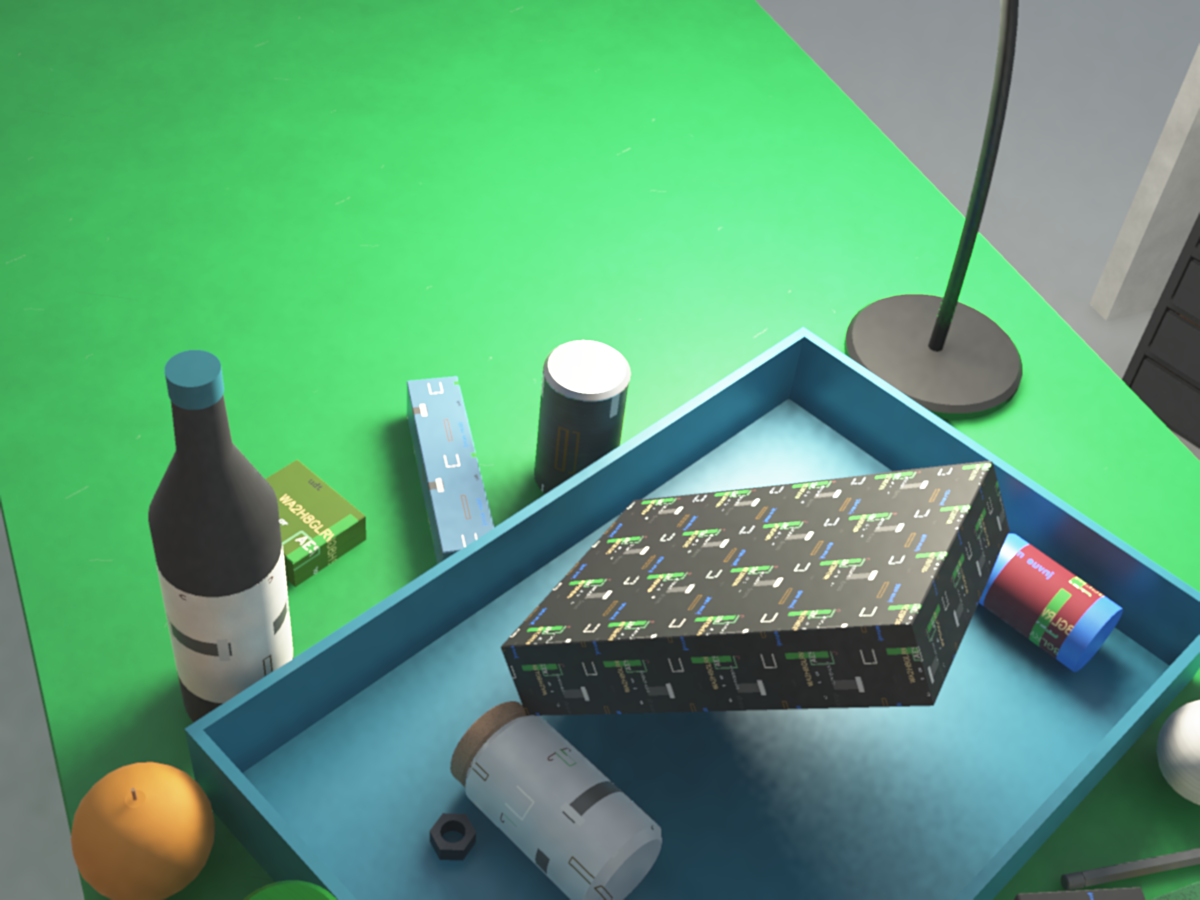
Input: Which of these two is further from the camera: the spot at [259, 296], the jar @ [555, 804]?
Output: spot at [259, 296]
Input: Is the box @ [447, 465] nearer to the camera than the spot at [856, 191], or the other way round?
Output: box @ [447, 465]
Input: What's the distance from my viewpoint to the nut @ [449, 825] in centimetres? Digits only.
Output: 94.0
